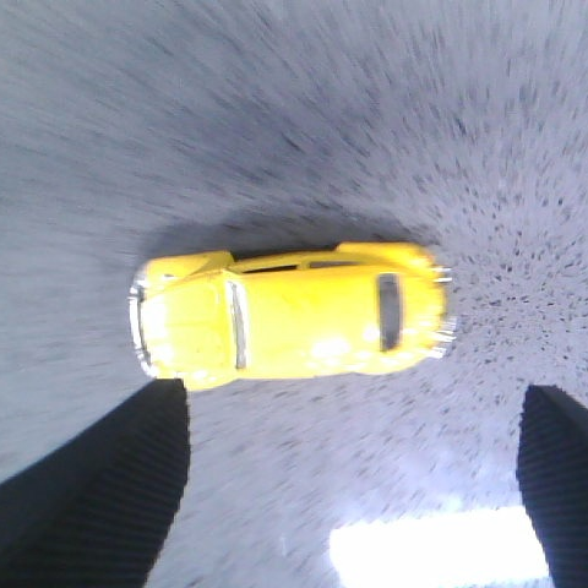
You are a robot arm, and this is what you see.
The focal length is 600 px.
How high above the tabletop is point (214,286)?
4.3 cm
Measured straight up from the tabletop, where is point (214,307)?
4.4 cm
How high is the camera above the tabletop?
24.1 cm
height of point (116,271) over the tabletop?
0.0 cm
